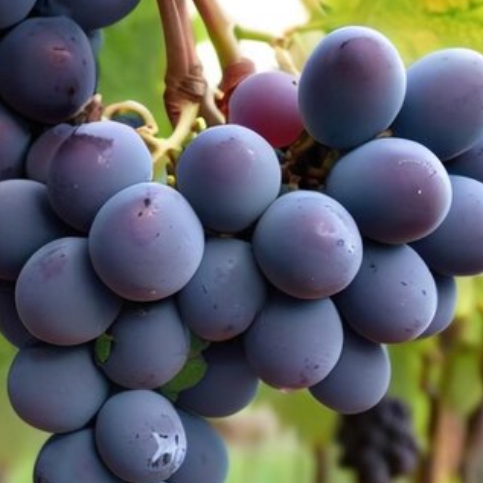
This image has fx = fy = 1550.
Prompt: please estimate depth for the surface at (361, 134)
No need to be exact. Don't use digits.
Response: twenty-nine centimetres

Prompt: From where this photo was taken, how far away is the purple grape near (392, 189)? No need to be exact. Don't use digits.
Response: twenty-eight centimetres

Prompt: Say the depth of the surface at (460, 134). No need to be exact. Don't use digits.
Response: twenty-nine centimetres

Prompt: What is the depth value of the surface at (69, 456)? No need to be exact. Don't use digits.
Response: thirty centimetres

Prompt: Is the separation between the surface at (380, 262) and the camera under 41 centimetres? (Y/N)
Response: Y

Prompt: Compute the norm of the vector from the surface at (69, 456) to the surface at (380, 262). No need to be exact. Don't use digits.
Response: seven centimetres

